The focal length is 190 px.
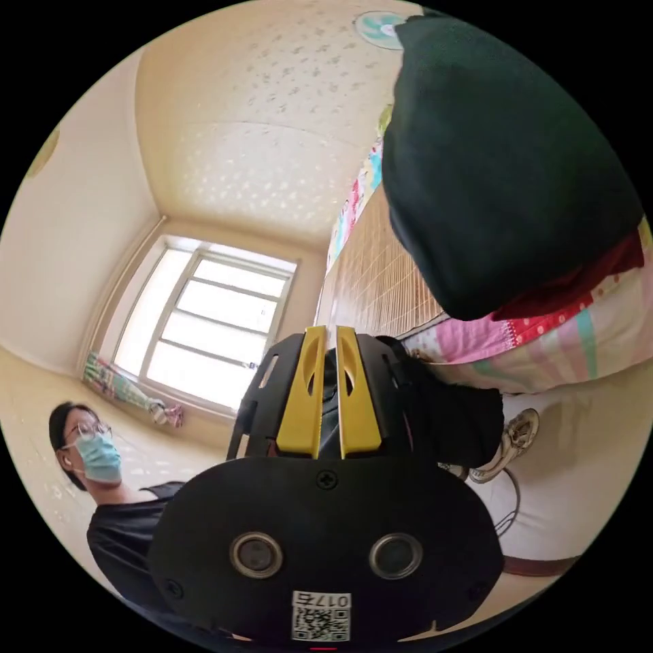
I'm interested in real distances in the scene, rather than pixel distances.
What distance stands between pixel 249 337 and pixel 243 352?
200 mm

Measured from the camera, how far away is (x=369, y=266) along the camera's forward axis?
71.3 cm

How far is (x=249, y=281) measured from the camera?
2.41 meters

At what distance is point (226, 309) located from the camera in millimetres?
2191

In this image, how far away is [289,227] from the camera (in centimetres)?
219.3

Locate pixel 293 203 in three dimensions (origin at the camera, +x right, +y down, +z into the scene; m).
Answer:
(-0.374, -1.495, 1.857)

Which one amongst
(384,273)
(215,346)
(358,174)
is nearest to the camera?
(384,273)

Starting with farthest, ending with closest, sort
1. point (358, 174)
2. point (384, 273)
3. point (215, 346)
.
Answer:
1. point (215, 346)
2. point (358, 174)
3. point (384, 273)

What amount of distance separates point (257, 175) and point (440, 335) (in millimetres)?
2309

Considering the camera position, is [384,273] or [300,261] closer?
[384,273]

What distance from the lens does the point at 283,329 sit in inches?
81.75

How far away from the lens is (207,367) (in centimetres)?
191.2

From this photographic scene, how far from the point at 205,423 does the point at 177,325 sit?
4.151 ft

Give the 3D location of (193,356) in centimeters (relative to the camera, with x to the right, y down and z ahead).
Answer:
(-155.7, 24.9, 191.0)

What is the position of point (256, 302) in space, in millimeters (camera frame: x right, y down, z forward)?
(-894, -417, 2331)

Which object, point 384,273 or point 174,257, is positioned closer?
point 384,273

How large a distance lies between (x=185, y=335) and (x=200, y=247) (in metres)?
1.30

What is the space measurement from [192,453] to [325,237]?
9.058 ft

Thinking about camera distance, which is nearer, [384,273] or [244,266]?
[384,273]

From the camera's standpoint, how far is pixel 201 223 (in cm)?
218.8

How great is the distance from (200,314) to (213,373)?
76.7cm

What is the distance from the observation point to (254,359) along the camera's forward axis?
208.4cm

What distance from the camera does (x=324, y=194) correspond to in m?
1.70
